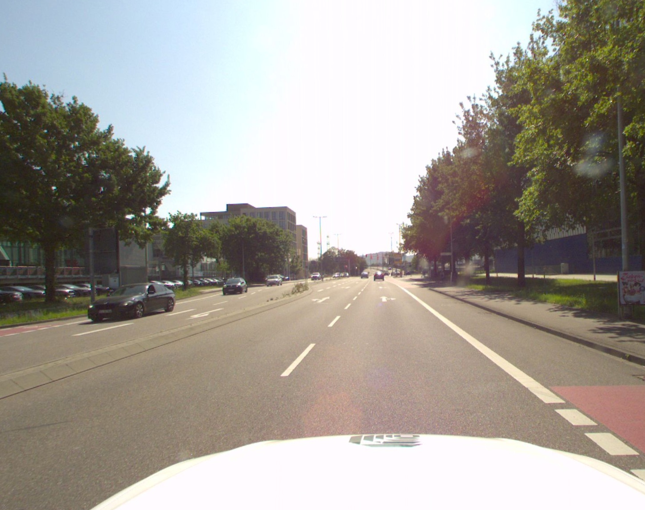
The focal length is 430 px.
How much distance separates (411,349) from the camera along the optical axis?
8424 millimetres

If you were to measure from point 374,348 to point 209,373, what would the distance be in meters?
3.26

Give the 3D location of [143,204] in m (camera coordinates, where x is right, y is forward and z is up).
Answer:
(-12.43, 33.00, 3.50)

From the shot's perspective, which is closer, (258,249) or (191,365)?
(191,365)

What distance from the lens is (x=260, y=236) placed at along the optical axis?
69.8 m

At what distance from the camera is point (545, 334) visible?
9.59 metres

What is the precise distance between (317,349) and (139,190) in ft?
90.6

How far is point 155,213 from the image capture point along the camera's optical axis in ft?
119

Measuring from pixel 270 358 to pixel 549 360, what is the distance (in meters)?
4.88

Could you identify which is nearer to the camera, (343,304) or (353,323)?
(353,323)

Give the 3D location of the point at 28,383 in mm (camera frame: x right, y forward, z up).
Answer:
(-3994, 6522, -1772)

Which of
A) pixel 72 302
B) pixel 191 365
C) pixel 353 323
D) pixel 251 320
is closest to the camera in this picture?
pixel 191 365

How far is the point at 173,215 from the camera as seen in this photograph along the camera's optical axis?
2062 inches

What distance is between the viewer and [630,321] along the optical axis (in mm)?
9738

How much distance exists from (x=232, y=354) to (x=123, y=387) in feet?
8.06

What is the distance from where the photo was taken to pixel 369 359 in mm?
7569

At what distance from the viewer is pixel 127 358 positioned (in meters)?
8.56

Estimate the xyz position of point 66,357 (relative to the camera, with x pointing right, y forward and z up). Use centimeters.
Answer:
(-495, 920, -201)

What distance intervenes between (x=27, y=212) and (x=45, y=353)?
19.2 m

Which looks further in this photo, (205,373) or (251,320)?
(251,320)

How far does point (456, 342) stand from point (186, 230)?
46444 millimetres

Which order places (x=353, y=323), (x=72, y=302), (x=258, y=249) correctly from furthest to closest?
(x=258, y=249), (x=72, y=302), (x=353, y=323)

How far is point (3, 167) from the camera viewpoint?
83.2ft
